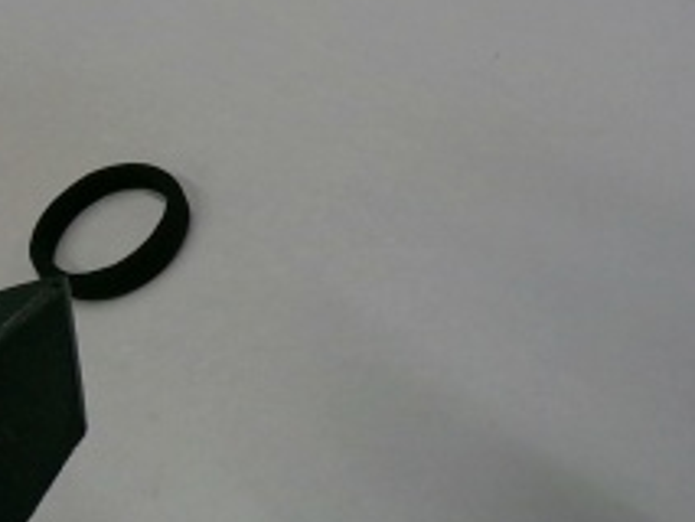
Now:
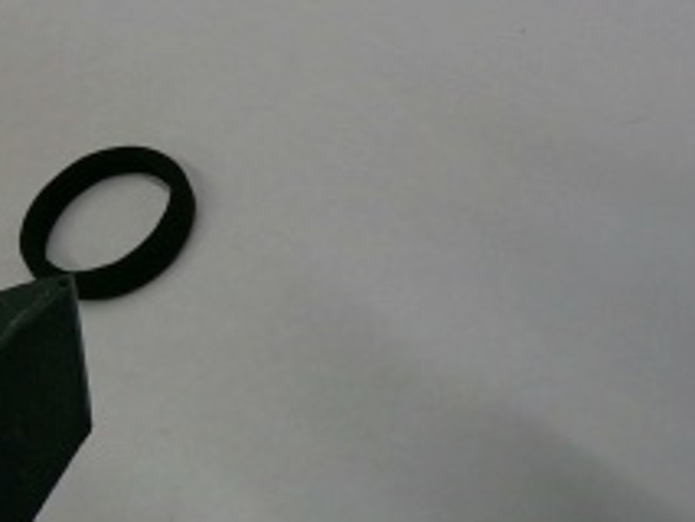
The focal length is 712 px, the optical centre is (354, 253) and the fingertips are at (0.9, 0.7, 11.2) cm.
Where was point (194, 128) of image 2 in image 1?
[191, 147]
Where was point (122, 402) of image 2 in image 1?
[114, 392]
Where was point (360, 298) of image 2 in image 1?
[339, 296]
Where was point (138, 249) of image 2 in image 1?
[134, 254]
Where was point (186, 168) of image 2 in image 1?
[183, 183]
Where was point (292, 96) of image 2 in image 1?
[282, 117]
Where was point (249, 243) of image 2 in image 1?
[238, 248]
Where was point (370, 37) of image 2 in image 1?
[357, 64]
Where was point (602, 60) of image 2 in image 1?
[573, 81]
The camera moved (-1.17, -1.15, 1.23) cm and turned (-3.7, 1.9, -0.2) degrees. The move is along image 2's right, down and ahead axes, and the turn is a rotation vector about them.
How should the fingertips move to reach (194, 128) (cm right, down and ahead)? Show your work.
In image 1: (191, 147)
Lens distortion: small
Corrected for the turn = (191, 147) rotated by (3.7, -1.9, 0.2) degrees = (164, 98)
Parallax in x = 164 - 194 = -30 px
Pixels from centre = 164 - 354 = -190 px
Depth = (focal length * move right - pixels from centre * move ahead) / parallax = (712 * (-1.17) - (-190) * 1.23) / (-30) = (-833.04 - (-233.7)) / (-30) = -599.34 / (-30) = 20.0 cm
Right of the camera = (x - centre x) * depth / focal length = (194 - 354) * 20.0 / 712 = -4.5 cm
Down from the camera = (y - centre y) * depth / focal length = (128 - 253) * 20.0 / 712 = -3.5 cm
Offset = (right, down, depth) - fingertips = (-4.5, -3.5, 20.0) - (0.9, 0.7, 11.2) = (-5.4, -4.2, 8.8) cm
Would closing now pinch that exact spot? no
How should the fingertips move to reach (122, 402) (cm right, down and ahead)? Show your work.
In image 1: (114, 392)
Lens distortion: small
Corrected for the turn = (114, 392) rotated by (3.7, -1.9, 0.2) degrees = (90, 345)
Parallax in y = 345 - 402 = -57 px
Pixels from centre = 345 - 253 = 92 px
Depth = (focal length * move down - pixels from centre * move ahead) / parallax = (712 * (-1.15) - 92 * 1.23) / (-57) = (-818.8 - 113.16) / (-57) = -931.96 / (-57) = 16.4 cm
Right of the camera = (x - centre x) * depth / focal length = (122 - 354) * 16.4 / 712 = -5.3 cm
Down from the camera = (y - centre y) * depth / focal length = (402 - 253) * 16.4 / 712 = 3.4 cm
Offset = (right, down, depth) - fingertips = (-5.3, 3.4, 16.4) - (0.9, 0.7, 11.2) = (-6.2, 2.7, 5.2) cm
Would closing now pinch that exact spot? no
